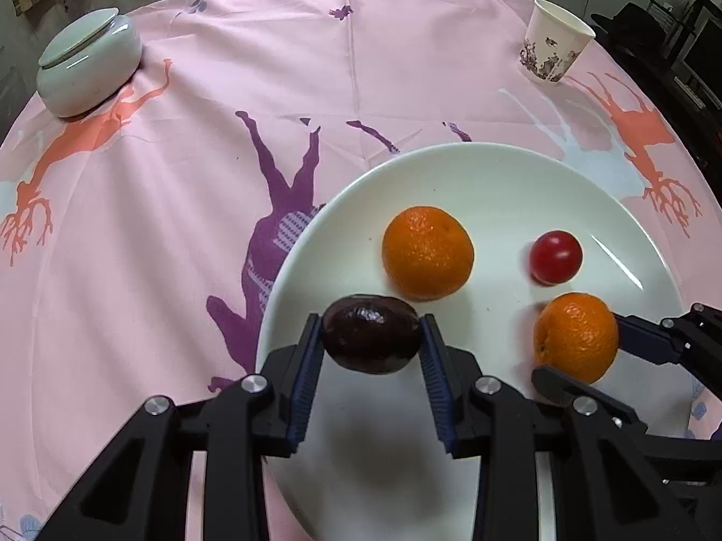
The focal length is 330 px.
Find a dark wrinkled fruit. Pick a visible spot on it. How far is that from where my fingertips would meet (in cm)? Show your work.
Where the fingertips would meet: pixel (368, 324), depth: about 13.1 cm
Dark wrinkled fruit: pixel (370, 334), depth: about 10.0 cm
Ahead = object depth - fingertip depth = 10.0 - 13.1 = -3.1 cm
Right of the fingertips: about 0.1 cm
Down from the fingertips: about -0.5 cm
Distance = sqrt(ahead^2 + right^2 + down^2) = sqrt((-3.1)^2 + 0.1^2 + (-0.5)^2) = 3.1 cm
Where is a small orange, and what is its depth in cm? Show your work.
Pixel: (428, 252)
Edge pixels: (404, 211), (449, 294)
Apparent span = sqrt((449 - 404)^2 + (294 - 211)^2) = 94 px
Actual span: about 4.3 cm
Depth = focal length * actual span / apparent span = 330 * 4.3 / 94 = 15.1 cm
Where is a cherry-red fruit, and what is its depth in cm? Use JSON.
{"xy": [556, 254], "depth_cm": 15.7}
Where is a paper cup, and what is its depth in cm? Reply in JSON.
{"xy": [556, 38], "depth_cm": 24.0}
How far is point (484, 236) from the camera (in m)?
0.18
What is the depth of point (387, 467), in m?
0.12
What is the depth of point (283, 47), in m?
0.28
